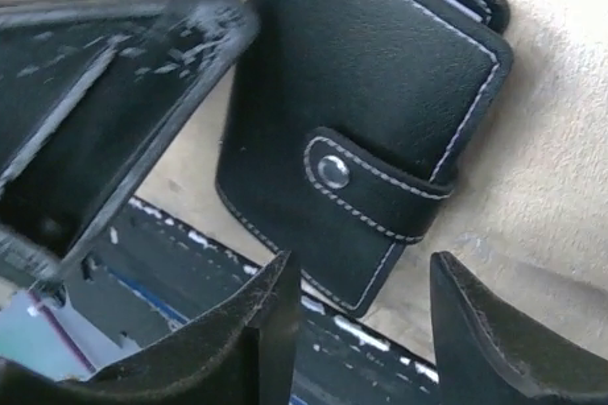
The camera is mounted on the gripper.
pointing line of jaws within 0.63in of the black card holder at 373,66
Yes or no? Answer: No.
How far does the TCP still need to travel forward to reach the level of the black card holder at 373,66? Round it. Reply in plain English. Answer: In the pointing direction, the distance still to close between the jaws and the black card holder at 373,66 is 3cm.
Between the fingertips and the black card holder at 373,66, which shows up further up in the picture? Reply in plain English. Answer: In the picture, the black card holder at 373,66 appears further up.
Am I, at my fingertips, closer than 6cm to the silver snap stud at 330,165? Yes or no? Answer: Yes.
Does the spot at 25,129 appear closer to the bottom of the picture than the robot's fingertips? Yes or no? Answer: No.
